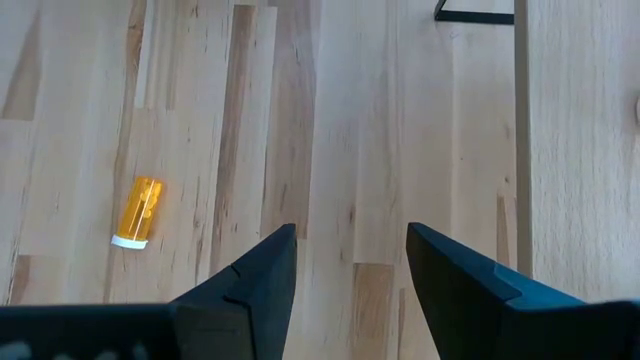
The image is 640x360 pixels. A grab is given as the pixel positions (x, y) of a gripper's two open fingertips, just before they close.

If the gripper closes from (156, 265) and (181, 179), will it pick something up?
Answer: No

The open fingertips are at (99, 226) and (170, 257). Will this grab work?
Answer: Yes

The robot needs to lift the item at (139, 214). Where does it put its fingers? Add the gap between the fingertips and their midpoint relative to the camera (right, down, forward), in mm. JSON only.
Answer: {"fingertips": [[127, 254], [156, 169]], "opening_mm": 80, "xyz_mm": [-168, 28, 294]}

